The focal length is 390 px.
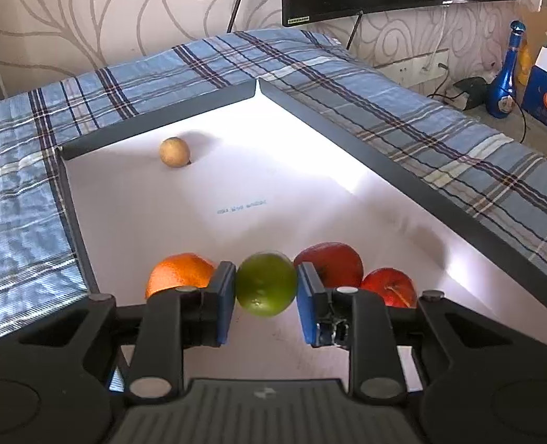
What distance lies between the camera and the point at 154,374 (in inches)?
2.62

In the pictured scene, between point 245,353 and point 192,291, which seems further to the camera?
point 245,353

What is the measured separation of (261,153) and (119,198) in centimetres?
11.1

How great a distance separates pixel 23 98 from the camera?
0.354 metres

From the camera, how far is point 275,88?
29.7 centimetres

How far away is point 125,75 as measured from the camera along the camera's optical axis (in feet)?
1.324

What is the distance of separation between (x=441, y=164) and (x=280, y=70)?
0.692 ft

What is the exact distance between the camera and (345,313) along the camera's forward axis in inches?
4.26

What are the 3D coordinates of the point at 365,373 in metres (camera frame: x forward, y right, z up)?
(0.068, 0.017, -0.028)

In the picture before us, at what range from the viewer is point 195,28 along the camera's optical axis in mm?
578

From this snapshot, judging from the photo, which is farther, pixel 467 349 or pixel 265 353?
pixel 265 353

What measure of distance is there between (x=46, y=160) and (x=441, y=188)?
32.9cm

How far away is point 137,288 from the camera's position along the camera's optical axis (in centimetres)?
20.9

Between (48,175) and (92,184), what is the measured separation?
2.52 inches

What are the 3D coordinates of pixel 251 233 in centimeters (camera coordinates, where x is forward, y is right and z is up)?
(23.8, -1.3, -0.7)

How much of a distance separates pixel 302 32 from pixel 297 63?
0.141 m

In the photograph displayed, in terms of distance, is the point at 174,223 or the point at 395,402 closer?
the point at 395,402

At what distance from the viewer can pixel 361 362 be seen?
0.235ft

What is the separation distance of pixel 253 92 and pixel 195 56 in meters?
0.172

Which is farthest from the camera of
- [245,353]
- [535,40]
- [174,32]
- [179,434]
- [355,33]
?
[535,40]

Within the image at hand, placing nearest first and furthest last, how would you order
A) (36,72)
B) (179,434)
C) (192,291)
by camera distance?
1. (179,434)
2. (192,291)
3. (36,72)

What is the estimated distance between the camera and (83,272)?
175 millimetres

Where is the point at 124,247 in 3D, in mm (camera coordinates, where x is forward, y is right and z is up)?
(230, -92, -17)
